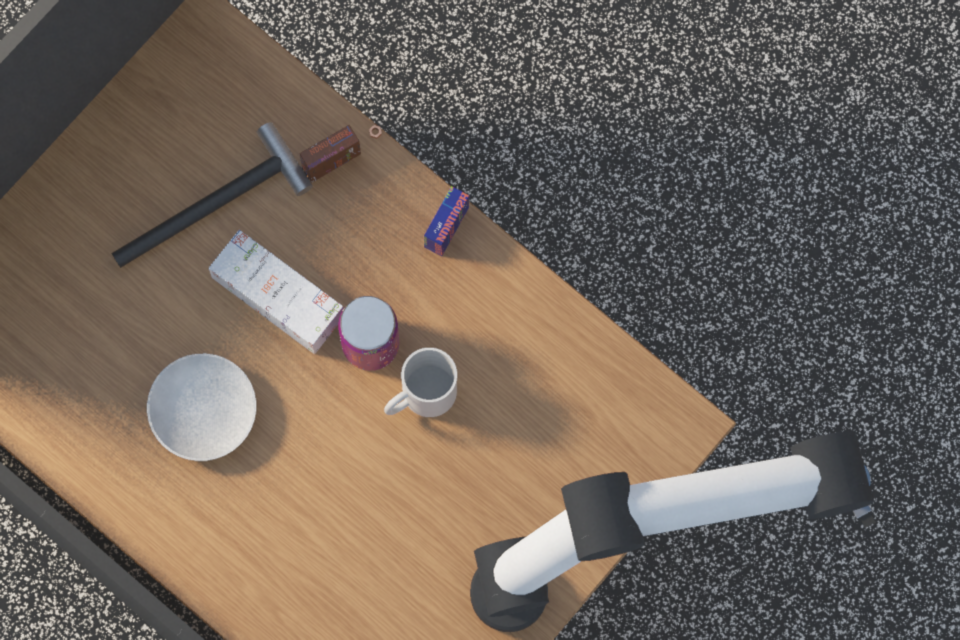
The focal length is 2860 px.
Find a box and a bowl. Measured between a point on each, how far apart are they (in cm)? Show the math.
Box: pixel (330, 153), depth ≈ 400.9 cm
Bowl: pixel (201, 407), depth ≈ 399.8 cm
Difference across the image ≈ 39.8 cm
Depth difference = 400.9 - 399.8 = 1.1 cm
Straight-line distance = √(difference across the image² + depth difference²) = √(39.8² + 1.1²) = 39.8 cm
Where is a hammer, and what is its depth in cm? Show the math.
Position in the image: (223, 195)
Edge pixels: (119, 264), (292, 154)
Size in pixels = √((292 - 119)² + (264 - 154)²) = 205 px
Actual size ≈ 28.9 cm
Distance = focal length · actual size / size in pixels = 2860 · 28.9 / 205 = 403.2 cm
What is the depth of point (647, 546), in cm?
480.3
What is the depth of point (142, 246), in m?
4.026
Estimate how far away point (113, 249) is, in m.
4.050
